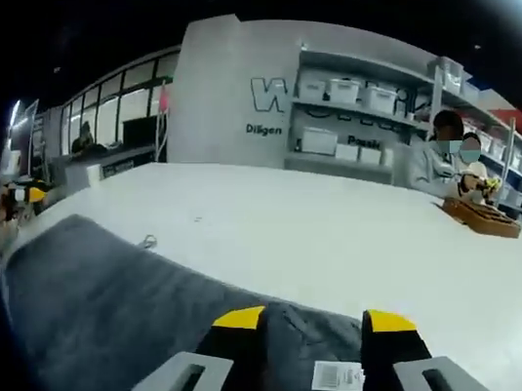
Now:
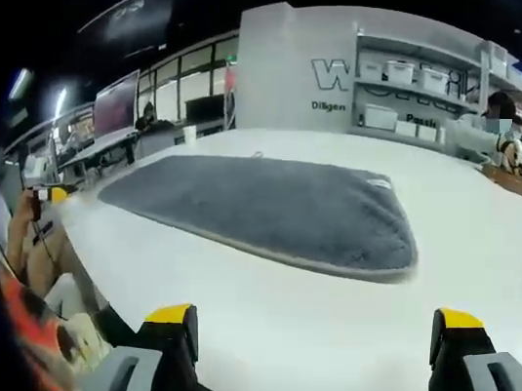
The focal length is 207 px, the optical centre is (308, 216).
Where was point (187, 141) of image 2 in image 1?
[92, 185]
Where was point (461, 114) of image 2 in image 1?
[408, 134]
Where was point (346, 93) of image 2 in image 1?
[284, 114]
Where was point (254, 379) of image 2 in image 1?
out of view
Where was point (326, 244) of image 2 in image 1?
out of view
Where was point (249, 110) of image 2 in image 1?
[181, 135]
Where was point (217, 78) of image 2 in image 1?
[154, 97]
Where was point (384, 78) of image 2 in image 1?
[326, 98]
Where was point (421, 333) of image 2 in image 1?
out of view
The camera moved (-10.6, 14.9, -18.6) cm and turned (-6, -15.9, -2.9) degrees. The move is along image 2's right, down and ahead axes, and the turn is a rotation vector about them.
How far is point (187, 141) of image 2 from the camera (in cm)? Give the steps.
Same point in image 1: (92, 185)
Lens distortion: too large to triangulate
Estimated depth ≈ 84.1 cm
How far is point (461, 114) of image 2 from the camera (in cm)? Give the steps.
Same point in image 1: (408, 134)
Lens distortion: too large to triangulate
Estimated depth ≈ 199.3 cm
